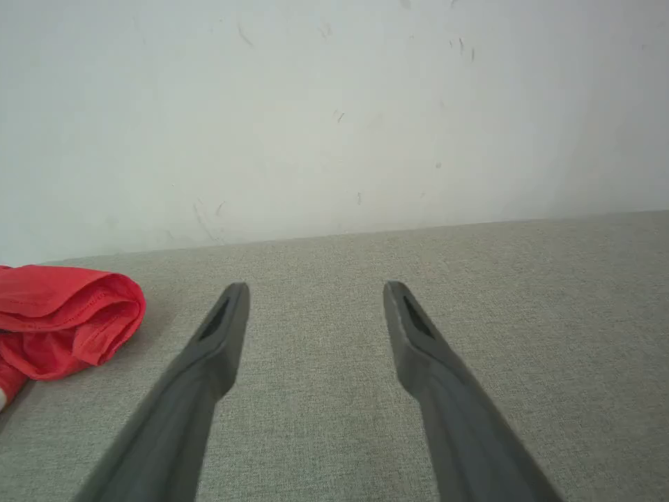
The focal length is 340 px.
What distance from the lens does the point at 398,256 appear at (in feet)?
1.286

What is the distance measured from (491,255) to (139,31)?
50.2 cm

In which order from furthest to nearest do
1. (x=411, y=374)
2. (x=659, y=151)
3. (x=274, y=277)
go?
(x=659, y=151), (x=274, y=277), (x=411, y=374)

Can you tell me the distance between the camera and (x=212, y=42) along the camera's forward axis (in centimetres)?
42.5

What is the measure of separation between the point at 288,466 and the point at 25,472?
6.59 inches

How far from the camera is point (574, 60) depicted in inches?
18.57

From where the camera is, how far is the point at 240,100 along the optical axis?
46.8 centimetres

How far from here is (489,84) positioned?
0.482 m

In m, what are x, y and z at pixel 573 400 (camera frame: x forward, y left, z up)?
(0.229, -0.159, -0.100)

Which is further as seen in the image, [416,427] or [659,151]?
[659,151]

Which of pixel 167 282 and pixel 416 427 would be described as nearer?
pixel 416 427

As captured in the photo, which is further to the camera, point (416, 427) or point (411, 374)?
point (416, 427)

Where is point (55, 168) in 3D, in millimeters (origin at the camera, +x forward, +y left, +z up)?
(498, 418, 124)

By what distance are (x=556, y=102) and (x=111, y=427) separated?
0.651m

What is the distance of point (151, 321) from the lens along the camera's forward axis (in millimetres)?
314

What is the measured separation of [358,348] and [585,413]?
0.510ft

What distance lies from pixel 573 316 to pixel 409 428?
181mm

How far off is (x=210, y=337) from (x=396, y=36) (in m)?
0.479

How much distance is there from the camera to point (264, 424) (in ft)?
0.739

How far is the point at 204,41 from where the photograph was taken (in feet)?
1.389

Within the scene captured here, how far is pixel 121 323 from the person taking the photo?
0.273 metres

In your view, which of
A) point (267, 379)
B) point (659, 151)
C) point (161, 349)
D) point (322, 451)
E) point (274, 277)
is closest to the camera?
point (322, 451)

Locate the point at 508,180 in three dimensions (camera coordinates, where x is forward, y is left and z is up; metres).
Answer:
(0.573, -0.289, 0.116)
